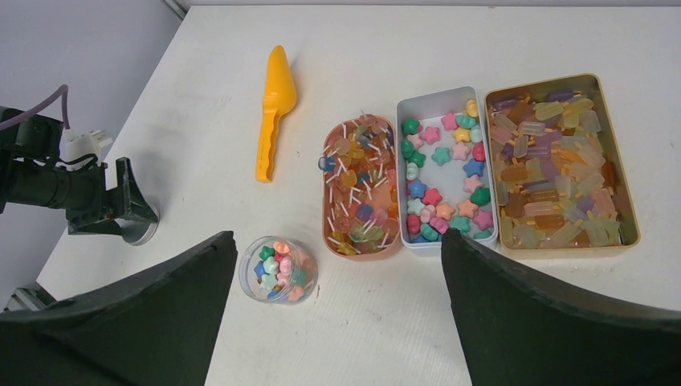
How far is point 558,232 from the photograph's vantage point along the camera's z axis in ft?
1.174

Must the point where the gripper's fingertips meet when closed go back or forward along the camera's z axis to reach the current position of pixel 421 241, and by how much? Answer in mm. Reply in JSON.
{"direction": "forward", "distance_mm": 261}

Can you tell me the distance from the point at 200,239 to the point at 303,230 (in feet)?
0.634

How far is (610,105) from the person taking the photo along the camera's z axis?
15.49 inches

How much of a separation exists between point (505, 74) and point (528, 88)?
69mm

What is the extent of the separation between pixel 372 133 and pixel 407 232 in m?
0.138

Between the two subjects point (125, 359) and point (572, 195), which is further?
point (572, 195)

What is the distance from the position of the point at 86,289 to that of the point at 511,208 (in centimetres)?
73.5

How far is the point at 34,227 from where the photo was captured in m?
0.735

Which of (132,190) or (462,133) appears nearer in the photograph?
(462,133)

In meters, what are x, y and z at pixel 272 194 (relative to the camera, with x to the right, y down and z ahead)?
(-0.108, -0.003, 0.542)

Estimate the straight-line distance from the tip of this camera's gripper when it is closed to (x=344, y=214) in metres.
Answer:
0.306

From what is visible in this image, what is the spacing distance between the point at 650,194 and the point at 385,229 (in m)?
0.277

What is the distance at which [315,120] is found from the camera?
558 millimetres

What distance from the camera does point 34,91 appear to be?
2.196 ft

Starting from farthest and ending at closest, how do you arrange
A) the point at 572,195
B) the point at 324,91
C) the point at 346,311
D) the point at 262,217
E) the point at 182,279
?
1. the point at 324,91
2. the point at 262,217
3. the point at 346,311
4. the point at 572,195
5. the point at 182,279

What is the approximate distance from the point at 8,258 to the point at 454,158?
2.948 feet

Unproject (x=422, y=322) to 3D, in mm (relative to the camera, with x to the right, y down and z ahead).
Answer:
(93, 145, 395)

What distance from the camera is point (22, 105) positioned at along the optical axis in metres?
0.660

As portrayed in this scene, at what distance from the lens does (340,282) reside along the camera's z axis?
450 millimetres

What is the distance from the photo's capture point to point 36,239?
0.745 m

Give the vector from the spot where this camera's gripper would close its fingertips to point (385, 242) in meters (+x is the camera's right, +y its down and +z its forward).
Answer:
(0.054, 0.038, 0.269)

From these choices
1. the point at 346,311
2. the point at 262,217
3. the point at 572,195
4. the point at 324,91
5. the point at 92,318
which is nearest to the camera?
the point at 92,318

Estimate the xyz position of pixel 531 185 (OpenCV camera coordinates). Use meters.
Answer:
(0.210, -0.012, 0.382)

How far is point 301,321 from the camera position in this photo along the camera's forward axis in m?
0.454

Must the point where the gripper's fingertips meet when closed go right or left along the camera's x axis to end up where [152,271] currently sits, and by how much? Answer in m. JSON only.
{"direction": "left", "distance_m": 0.052}

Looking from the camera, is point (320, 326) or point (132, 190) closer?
point (320, 326)
